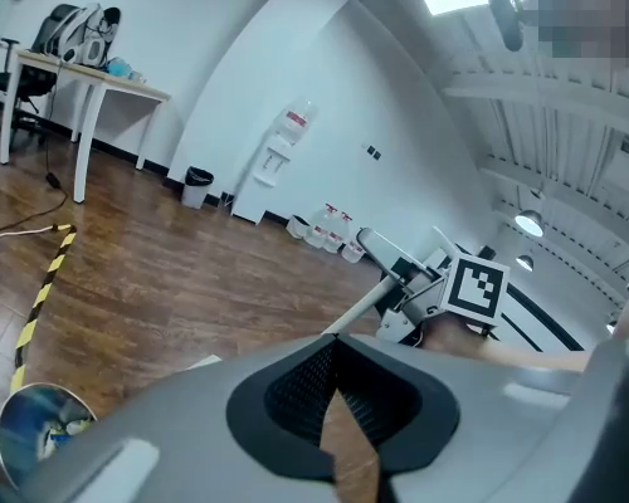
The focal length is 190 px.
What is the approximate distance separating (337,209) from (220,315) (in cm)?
198.1

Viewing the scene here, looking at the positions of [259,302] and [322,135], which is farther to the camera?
[322,135]

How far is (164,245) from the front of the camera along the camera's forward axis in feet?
3.298

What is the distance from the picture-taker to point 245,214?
1.868 metres

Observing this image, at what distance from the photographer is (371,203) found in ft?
8.456

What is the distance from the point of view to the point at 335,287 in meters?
1.760

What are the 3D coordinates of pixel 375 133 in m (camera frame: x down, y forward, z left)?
(-1.448, 2.022, -0.729)

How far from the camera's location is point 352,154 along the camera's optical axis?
211.2 cm

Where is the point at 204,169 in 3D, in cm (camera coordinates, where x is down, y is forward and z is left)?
(-73.9, 155.0, 102.0)

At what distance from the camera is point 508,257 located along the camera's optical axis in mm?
3929

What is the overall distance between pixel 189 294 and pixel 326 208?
177.1 centimetres

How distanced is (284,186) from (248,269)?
3.899 feet

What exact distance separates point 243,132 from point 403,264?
5.957 ft

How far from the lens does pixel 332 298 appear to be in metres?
1.577

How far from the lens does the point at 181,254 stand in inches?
41.17

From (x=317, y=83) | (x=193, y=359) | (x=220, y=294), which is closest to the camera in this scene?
(x=193, y=359)

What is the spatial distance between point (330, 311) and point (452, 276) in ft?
4.277

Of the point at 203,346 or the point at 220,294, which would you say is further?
the point at 220,294

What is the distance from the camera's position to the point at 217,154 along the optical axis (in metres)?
1.514

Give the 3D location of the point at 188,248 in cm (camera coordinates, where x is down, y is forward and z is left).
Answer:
(-1.4, 111.7, 80.8)

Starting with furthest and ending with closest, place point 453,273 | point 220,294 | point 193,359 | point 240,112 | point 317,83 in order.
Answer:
point 317,83, point 240,112, point 220,294, point 193,359, point 453,273

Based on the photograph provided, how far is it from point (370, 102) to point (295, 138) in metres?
1.031
